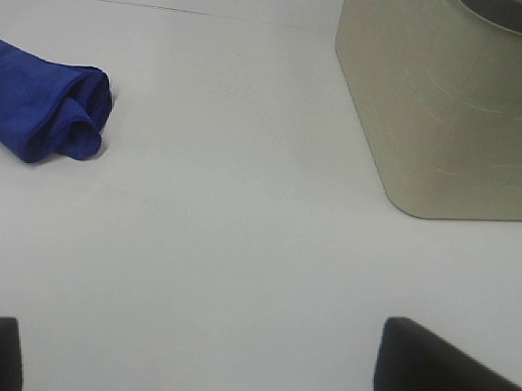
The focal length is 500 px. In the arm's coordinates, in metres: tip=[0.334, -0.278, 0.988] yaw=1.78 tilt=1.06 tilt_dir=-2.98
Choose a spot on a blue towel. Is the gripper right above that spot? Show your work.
Blue towel: pixel (41, 107)
Where the gripper would land: below the image
Gap right in the image: about -0.125 m
Gap up in the image: about 0.339 m
Image right, in the arm's axes = (cos(yaw), sin(yaw)) = (cos(1.78), sin(1.78)) = (-0.208, 0.978)
Image up, in the arm's axes = (-sin(yaw), cos(yaw)) = (-0.978, -0.208)
Move = gap right * image right + gap up * image up = -0.125 * (-0.208, 0.978) + 0.339 * (-0.978, -0.208) = (-0.306, -0.193) m
Target = tip + move = (0.334, -0.278) + (-0.306, -0.193) = (0.028, -0.471) m
Length of the move = sqrt((-0.306)^2 + (-0.193)^2) = 0.362 m
Lined up (within 0.02 m)? 0.362 >= 0.02, so no
